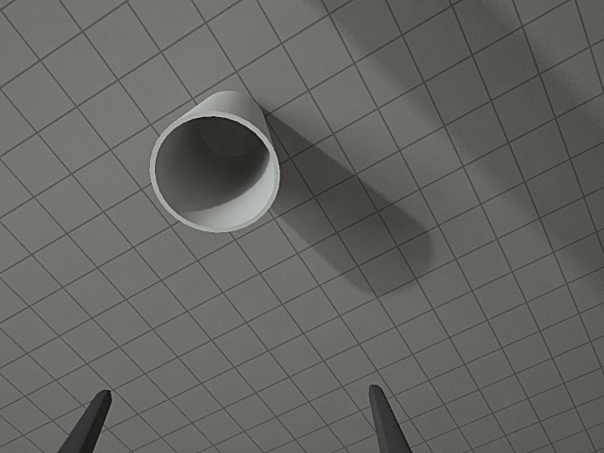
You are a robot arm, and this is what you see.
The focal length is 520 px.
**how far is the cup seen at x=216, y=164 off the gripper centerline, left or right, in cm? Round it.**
4 centimetres left

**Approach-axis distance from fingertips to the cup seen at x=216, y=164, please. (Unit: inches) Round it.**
12 inches

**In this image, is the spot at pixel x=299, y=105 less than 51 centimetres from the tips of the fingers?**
yes

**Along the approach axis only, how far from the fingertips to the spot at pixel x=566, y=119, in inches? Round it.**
12 inches

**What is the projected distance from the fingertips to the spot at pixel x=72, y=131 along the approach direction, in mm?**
318 millimetres

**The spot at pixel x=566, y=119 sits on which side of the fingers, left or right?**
right

